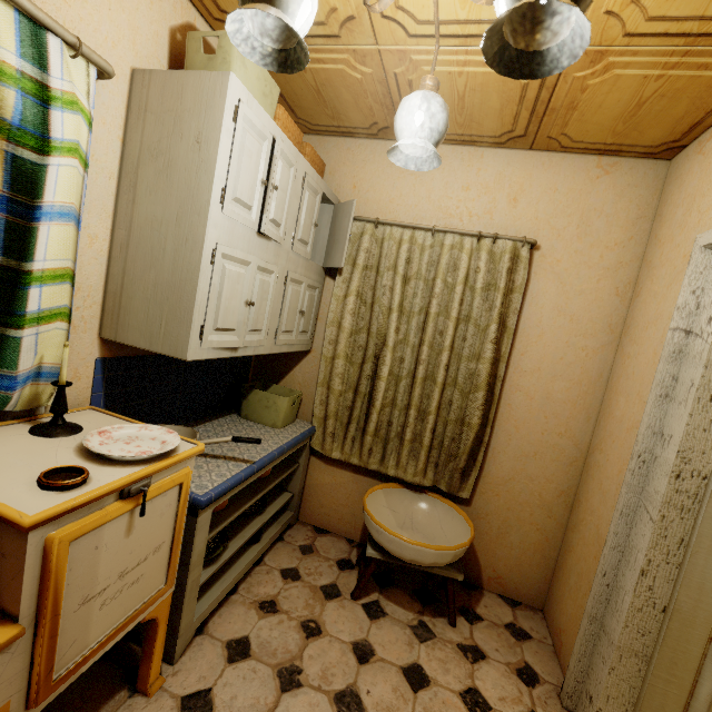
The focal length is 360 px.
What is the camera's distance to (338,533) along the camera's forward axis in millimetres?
2756

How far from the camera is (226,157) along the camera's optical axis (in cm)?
141

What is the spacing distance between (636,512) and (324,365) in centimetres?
191

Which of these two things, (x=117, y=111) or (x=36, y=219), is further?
(x=117, y=111)

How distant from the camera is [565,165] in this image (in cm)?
222

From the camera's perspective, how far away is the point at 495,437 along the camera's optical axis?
2.41 m

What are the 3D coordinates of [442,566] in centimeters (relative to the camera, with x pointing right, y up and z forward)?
(50, -123, 208)

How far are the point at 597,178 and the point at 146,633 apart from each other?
3284 millimetres

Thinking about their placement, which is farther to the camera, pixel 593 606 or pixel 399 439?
pixel 399 439

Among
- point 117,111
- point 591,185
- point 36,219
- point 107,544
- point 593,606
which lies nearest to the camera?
point 107,544

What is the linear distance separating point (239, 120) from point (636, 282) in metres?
2.33

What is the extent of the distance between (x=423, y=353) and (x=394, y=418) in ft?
1.69

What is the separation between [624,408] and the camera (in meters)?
1.94

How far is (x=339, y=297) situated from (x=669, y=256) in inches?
74.0

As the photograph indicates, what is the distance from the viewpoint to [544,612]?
7.72 ft

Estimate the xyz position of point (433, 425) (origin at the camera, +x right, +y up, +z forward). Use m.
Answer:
(0.52, -0.47, 2.41)

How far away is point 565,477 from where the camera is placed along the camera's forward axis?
2311 millimetres

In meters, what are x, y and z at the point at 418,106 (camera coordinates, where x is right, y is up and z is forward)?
(0.21, 0.84, 1.20)

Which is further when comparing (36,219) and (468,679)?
(468,679)

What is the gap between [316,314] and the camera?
2.65m

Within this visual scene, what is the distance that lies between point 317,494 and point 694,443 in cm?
227

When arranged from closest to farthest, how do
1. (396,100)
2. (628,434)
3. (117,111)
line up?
(117,111) → (628,434) → (396,100)

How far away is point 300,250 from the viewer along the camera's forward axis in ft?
7.13
